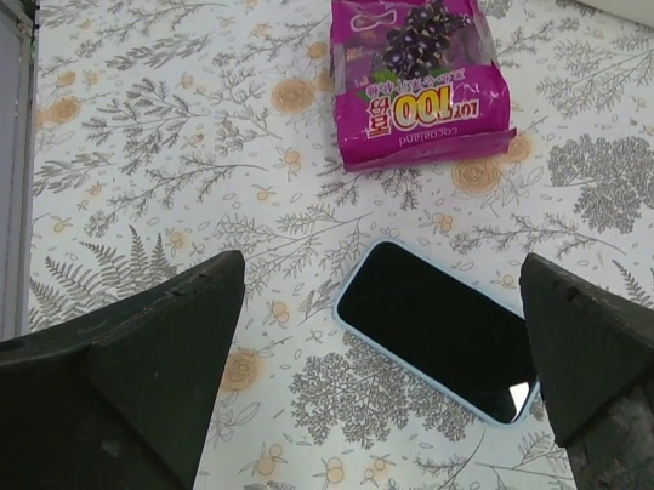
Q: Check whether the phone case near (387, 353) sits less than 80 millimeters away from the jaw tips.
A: Nope
